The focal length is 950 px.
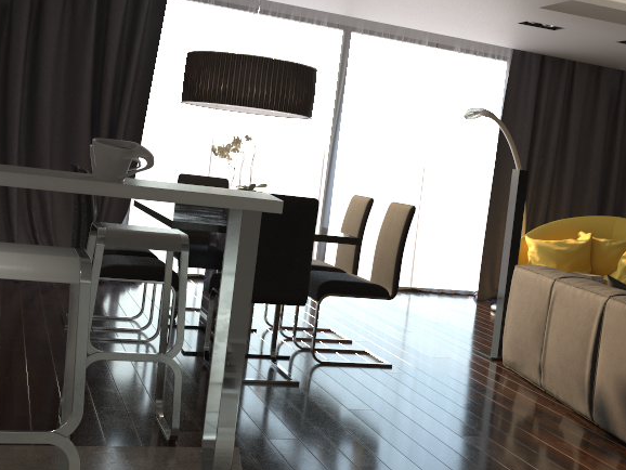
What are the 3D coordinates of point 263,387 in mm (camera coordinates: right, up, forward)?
(-243, -756, 4833)

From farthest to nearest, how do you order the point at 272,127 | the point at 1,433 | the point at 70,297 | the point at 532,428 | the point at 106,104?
the point at 272,127 > the point at 106,104 > the point at 532,428 > the point at 70,297 > the point at 1,433

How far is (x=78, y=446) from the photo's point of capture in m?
3.59

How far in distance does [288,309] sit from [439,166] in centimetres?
274

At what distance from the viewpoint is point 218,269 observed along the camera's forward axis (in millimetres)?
5948

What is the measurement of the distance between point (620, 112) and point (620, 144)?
34 cm

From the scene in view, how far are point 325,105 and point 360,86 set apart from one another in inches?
16.0

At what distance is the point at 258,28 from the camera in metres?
8.58

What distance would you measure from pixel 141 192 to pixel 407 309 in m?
5.55

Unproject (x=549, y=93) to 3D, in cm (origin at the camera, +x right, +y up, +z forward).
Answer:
(242, 144, 956)

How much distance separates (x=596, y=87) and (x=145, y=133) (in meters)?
4.67

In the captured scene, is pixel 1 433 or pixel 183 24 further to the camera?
pixel 183 24

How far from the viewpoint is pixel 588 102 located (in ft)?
32.1

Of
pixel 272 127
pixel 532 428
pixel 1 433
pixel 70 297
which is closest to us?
pixel 1 433

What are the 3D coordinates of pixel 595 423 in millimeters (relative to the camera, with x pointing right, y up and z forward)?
(1427, -954, 4812)

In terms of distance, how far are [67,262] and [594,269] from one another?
6.14 m

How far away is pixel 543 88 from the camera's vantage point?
30.9ft

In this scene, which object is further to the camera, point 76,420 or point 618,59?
point 618,59

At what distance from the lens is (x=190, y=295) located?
765 centimetres

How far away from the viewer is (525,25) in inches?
304

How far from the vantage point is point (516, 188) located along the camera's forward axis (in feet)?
20.7

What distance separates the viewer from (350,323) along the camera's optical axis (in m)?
7.14

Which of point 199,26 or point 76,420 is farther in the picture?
point 199,26
